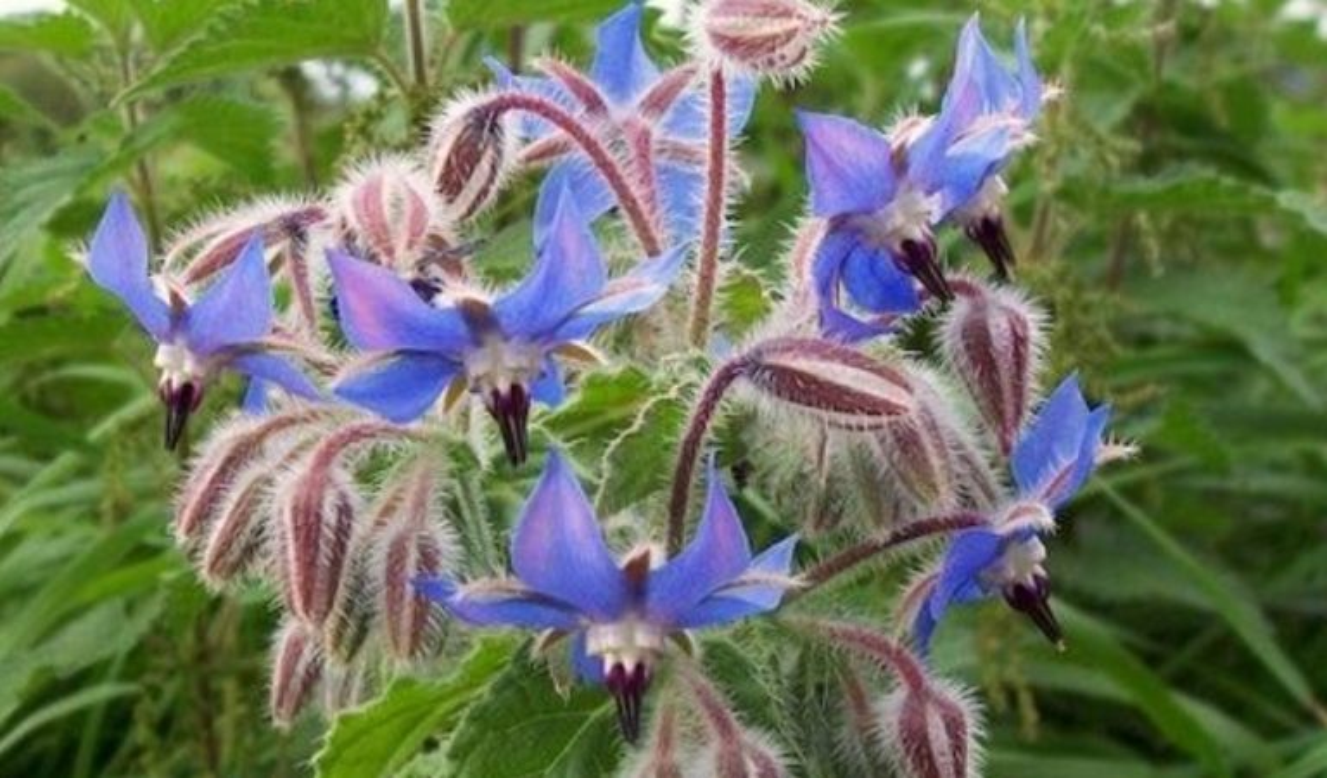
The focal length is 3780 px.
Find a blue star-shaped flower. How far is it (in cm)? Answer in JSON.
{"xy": [619, 592], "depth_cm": 25.3}
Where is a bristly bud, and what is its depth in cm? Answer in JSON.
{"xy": [410, 562], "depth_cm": 26.5}
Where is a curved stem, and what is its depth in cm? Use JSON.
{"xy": [711, 210], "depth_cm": 27.4}
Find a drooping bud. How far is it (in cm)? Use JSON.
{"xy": [994, 353], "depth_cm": 27.5}
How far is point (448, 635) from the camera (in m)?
0.274
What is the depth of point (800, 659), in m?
0.274
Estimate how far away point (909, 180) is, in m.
0.263
